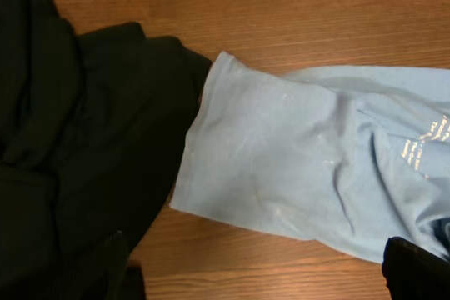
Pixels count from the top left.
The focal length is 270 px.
In which direction, right or left, would the black garment seen at [95, 92] travel across the frame if it were taken away from the middle? Left
To slide the black garment seen at [95, 92] to the nearest side edge of the photo, which way should it move, right or left? Left
